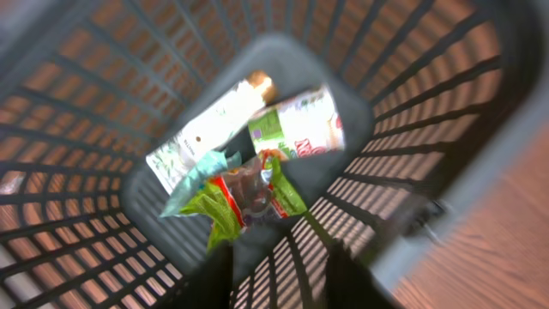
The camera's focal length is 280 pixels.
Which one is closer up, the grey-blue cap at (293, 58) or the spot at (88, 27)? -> Not in frame.
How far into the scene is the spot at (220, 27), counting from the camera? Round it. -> About 34 cm.
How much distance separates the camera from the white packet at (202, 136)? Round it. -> About 39 cm.
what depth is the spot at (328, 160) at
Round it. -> About 40 cm.
